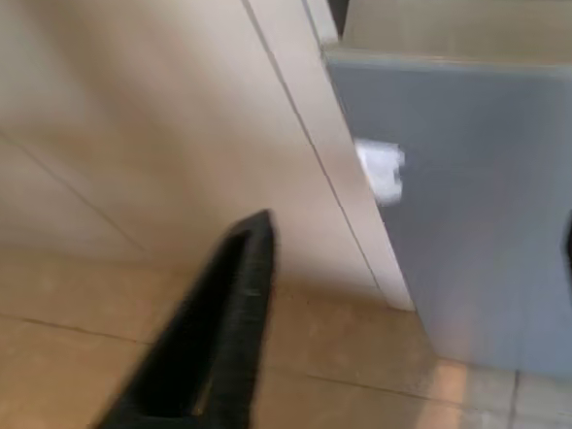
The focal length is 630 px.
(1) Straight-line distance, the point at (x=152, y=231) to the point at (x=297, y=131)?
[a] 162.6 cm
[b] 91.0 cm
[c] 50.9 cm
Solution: [c] 50.9 cm
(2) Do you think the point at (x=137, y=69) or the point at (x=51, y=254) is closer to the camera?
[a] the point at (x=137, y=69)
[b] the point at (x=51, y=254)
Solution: [a] the point at (x=137, y=69)
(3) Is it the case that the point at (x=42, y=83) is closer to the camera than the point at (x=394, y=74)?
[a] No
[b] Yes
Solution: [a] No
